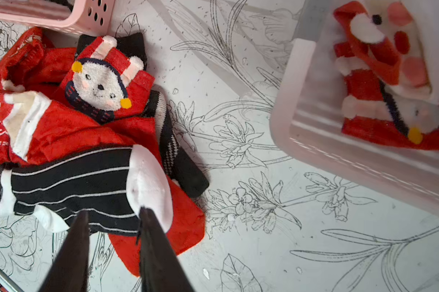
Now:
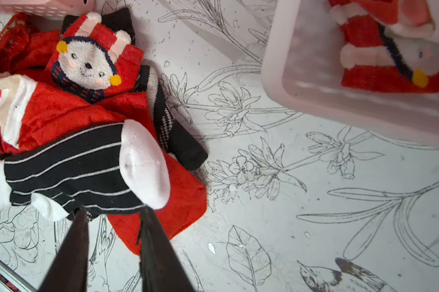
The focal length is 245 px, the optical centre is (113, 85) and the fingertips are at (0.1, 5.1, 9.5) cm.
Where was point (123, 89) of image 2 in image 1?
[132, 112]
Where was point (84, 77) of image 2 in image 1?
[96, 97]
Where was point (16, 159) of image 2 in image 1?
[24, 171]
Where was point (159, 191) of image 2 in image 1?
[162, 217]
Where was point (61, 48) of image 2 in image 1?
[76, 68]
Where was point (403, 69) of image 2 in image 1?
[400, 125]
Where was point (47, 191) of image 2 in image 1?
[51, 205]
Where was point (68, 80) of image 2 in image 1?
[80, 99]
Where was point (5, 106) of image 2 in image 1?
[17, 119]
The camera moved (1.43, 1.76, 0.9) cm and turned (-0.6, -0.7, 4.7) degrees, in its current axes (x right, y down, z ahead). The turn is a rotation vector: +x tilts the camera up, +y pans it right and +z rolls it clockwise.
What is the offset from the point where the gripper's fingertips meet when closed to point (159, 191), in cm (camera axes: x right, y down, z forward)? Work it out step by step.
Match in image 1: (162, 217)
Lens distortion: small, but non-square pixels can throw off triangulation
Estimated depth ≈ 18.3 cm
Right of the camera ≈ 3.5 cm
Down from the camera ≈ 7.4 cm
From the fingertips = (right, down, depth) − fingertips = (3.5, 7.4, 18.3) − (0.1, 5.1, 9.5) = (3.4, 2.3, 8.8) cm
Between the fingers? no
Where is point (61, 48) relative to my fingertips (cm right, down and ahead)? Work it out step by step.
Match in image 1: (76, 68)
Lens distortion: small
With the camera's turn undone = (76, 68) rotated by (0.6, 0.7, -4.7) degrees = (78, 68)
Shift in y = 68 − 48 = 20 px
Pixels from centre = 68 − 85 = -17 px
Depth = (focal length × move down − pixels from centre × move ahead) ÷ shift = (245 × 1.76 − (-17) × 0.9) ÷ 20 = (431.2 − (-15.3)) ÷ 20 = 446.5 ÷ 20 = 22.3 cm
Right of the camera ≈ -4.7 cm
Down from the camera ≈ -3.2 cm
From the fingertips = (right, down, depth) − fingertips = (-4.7, -3.2, 22.3) − (0.1, 5.1, 9.5) = (-4.8, -8.3, 12.8) cm
Between the fingers? no
